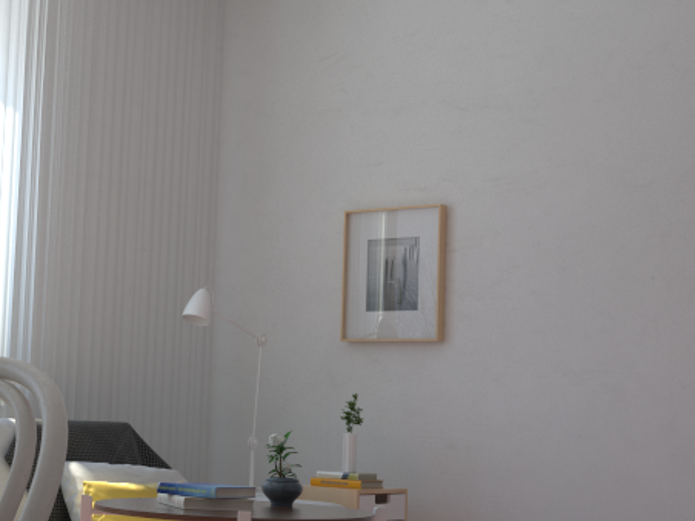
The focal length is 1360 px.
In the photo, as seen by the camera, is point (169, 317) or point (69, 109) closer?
point (69, 109)

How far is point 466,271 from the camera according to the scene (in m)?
5.25

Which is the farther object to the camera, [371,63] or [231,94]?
[231,94]

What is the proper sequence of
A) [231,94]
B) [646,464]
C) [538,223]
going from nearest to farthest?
[646,464]
[538,223]
[231,94]

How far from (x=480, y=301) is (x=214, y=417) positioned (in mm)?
1318

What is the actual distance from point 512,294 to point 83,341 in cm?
161

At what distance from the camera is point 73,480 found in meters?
4.39

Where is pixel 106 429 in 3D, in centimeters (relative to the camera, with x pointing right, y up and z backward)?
(-85, -60, -477)

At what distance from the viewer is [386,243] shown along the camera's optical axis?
213 inches

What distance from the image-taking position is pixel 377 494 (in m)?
5.05

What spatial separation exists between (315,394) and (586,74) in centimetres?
162

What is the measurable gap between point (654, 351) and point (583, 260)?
1.36ft

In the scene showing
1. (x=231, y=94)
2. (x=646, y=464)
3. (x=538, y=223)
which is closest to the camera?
(x=646, y=464)

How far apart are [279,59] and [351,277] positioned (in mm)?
1042

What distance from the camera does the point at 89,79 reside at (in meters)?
5.13

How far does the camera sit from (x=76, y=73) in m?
5.10

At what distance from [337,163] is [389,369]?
88 centimetres

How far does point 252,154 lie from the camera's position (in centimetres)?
586

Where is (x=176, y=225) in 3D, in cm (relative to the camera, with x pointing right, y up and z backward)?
(-70, 15, -555)

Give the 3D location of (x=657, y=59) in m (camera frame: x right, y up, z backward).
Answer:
(1.07, 0.70, -4.96)

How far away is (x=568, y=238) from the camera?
5056mm

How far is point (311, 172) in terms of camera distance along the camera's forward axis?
568 cm

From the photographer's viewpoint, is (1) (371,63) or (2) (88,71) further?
(1) (371,63)
